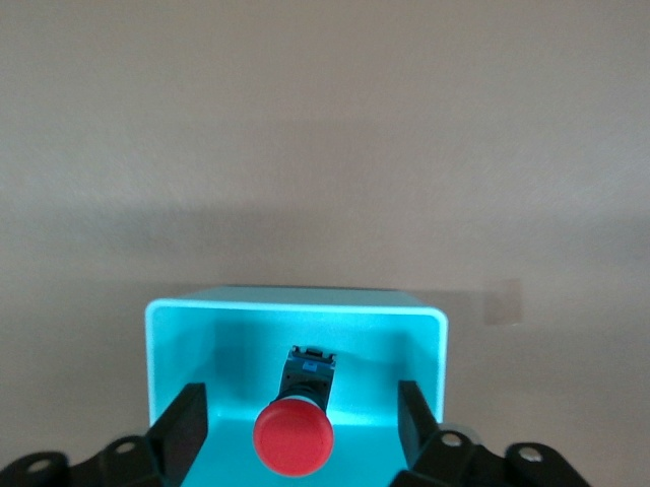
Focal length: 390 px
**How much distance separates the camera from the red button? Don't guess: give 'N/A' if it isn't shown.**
0.18 meters

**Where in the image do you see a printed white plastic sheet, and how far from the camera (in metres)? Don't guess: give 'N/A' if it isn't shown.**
N/A

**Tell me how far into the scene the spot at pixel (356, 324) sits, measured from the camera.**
0.26 meters

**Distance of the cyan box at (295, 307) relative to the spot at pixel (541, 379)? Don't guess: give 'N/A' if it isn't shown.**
0.17 meters

